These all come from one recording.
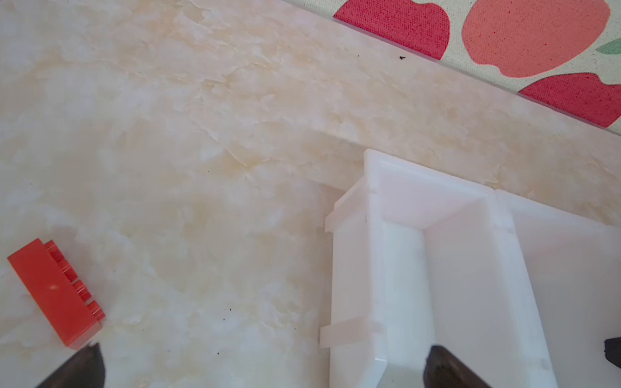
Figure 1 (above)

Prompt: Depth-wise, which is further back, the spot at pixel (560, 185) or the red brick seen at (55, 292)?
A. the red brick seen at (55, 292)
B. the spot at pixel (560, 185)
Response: B.

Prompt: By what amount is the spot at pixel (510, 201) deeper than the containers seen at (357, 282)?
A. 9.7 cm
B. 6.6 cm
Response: B.

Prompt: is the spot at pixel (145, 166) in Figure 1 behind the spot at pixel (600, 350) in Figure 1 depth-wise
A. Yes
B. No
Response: B.

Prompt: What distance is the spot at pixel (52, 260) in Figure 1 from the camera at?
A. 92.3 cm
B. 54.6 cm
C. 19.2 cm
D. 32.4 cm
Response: C.

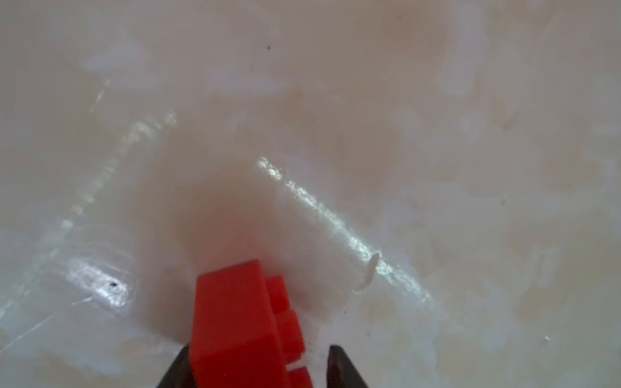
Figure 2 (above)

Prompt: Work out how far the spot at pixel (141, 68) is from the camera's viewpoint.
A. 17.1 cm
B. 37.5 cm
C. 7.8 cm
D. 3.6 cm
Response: C.

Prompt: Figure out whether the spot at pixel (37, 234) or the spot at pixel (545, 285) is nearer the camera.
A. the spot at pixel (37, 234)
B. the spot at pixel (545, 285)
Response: A.

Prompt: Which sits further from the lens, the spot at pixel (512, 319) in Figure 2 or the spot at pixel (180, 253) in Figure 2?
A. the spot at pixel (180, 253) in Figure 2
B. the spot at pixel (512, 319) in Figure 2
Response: B.

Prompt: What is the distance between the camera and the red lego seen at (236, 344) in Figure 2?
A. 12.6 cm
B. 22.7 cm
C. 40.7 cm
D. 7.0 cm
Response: D.

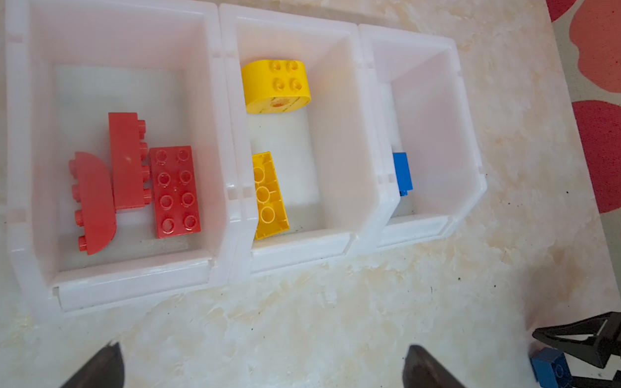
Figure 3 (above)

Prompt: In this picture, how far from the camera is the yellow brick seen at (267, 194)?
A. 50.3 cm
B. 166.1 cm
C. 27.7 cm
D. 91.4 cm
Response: C.

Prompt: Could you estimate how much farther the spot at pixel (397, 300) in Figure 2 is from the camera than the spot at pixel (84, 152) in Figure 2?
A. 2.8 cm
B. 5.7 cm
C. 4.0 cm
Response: C.

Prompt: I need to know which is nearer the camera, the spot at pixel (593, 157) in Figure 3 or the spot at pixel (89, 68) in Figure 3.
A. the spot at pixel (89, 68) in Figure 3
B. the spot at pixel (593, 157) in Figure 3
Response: A.

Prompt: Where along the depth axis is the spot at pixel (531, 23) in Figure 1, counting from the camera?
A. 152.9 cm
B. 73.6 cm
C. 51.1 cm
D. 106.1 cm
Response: C.

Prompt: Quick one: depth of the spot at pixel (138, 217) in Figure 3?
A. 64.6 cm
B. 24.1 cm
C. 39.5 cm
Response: B.

